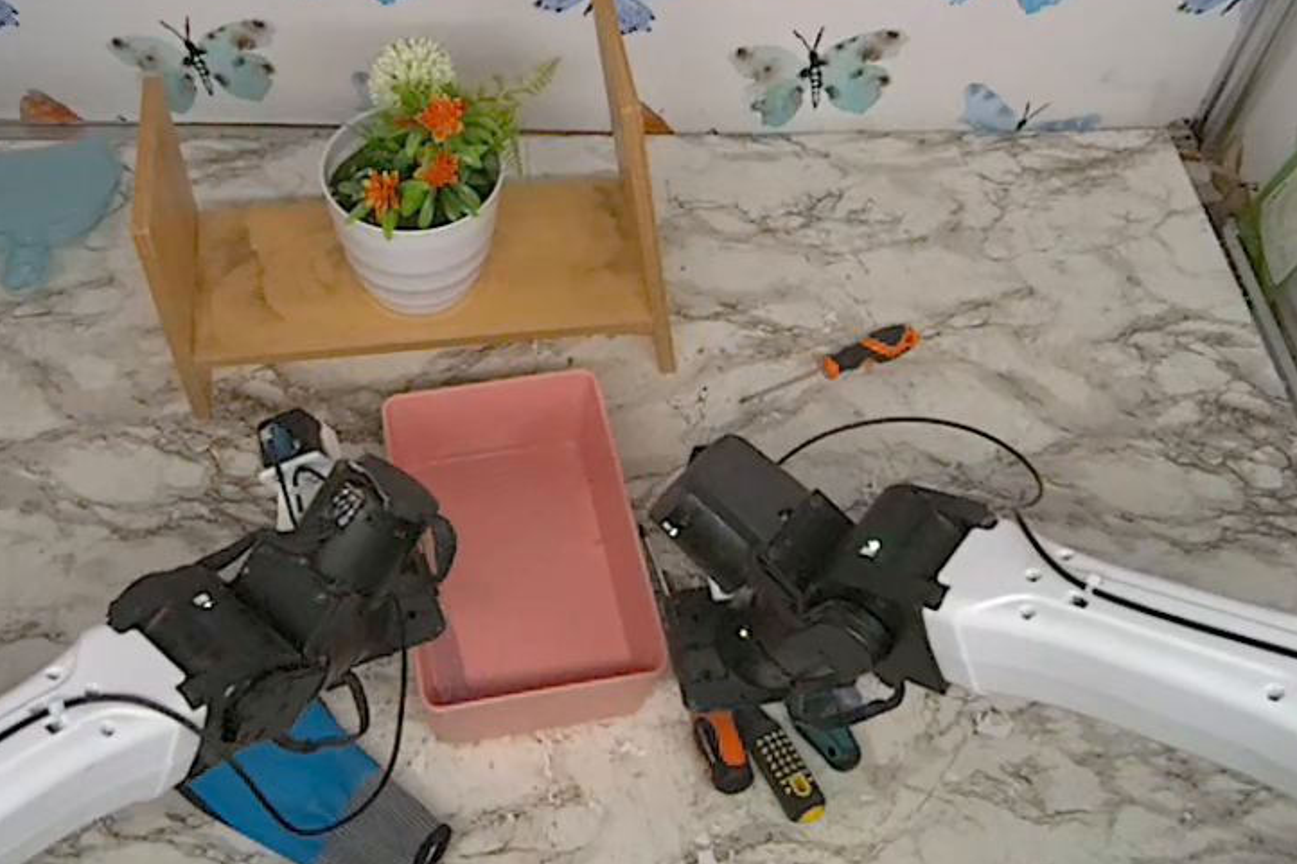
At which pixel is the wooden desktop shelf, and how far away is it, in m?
(248, 279), 1.035 m
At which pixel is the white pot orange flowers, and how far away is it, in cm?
(415, 176), 90.1 cm
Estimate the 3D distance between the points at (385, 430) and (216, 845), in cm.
28.1
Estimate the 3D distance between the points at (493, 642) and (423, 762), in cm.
9.2
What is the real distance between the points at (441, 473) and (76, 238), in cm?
38.4
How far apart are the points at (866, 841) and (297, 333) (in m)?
0.518
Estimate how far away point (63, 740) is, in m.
0.522
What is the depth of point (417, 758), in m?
0.876
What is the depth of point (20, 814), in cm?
49.8
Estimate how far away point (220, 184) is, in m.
1.202
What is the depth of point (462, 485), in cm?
99.6
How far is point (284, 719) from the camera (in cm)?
61.6
